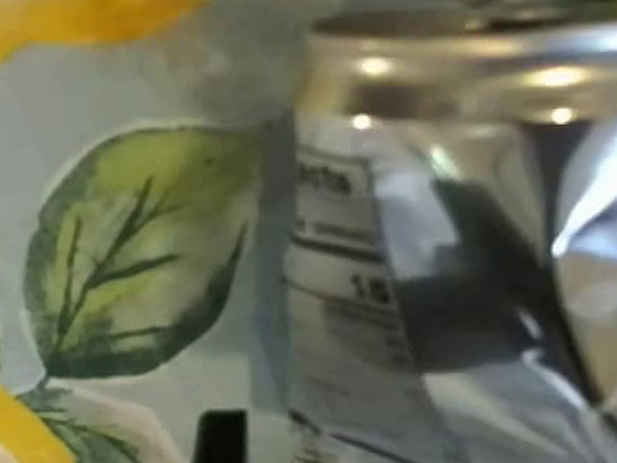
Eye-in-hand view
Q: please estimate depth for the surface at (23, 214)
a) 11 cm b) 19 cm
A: b) 19 cm
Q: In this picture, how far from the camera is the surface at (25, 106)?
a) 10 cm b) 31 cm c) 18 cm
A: c) 18 cm
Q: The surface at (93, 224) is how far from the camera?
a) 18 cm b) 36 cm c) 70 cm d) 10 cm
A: a) 18 cm
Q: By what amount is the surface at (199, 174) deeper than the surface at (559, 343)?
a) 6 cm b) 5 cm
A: b) 5 cm
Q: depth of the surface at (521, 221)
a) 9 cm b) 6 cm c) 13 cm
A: c) 13 cm
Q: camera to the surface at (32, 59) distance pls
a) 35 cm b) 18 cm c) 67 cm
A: b) 18 cm
